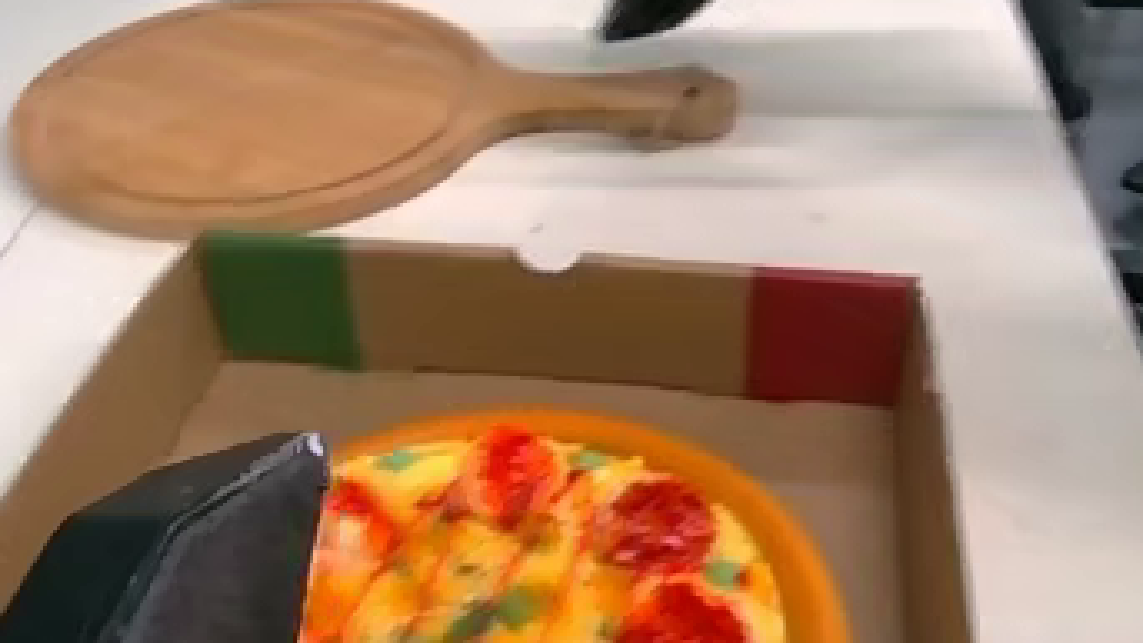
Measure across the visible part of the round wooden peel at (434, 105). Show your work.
Physical size ≈ 28.6 cm
Opposite edges: (11, 128), (733, 89)
Size in pixels = √((733 − 11)² + (128 − 89)²) = 723 px
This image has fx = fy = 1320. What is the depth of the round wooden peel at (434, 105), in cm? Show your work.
Depth = focal length × physical size ÷ size in pixels = 1320 × 28.6 ÷ 723 = 52.2 cm
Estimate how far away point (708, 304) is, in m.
0.378
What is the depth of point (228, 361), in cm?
40.9
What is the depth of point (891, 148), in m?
0.526
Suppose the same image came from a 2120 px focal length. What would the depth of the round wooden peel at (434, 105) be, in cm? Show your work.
Depth = focal length × physical size ÷ size in pixels = 2120 × 28.6 ÷ 723 = 83.9 cm
